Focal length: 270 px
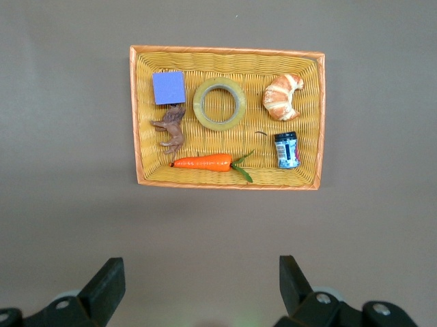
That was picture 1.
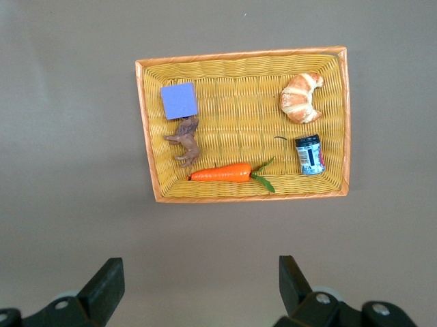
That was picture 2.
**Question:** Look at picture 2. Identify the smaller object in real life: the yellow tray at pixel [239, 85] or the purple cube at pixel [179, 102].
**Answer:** purple cube

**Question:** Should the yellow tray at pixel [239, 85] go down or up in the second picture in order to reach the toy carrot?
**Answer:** down

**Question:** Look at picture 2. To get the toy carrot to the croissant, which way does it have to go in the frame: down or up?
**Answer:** up

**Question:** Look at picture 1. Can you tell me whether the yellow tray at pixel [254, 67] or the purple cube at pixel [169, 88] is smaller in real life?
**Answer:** purple cube

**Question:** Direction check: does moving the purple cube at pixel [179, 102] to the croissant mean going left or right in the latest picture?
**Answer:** right

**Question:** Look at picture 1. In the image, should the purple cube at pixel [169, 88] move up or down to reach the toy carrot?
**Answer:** down

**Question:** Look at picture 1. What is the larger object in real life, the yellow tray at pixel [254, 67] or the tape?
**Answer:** yellow tray

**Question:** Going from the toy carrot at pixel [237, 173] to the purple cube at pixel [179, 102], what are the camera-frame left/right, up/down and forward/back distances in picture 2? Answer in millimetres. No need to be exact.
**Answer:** left: 112, then up: 137, then back: 57

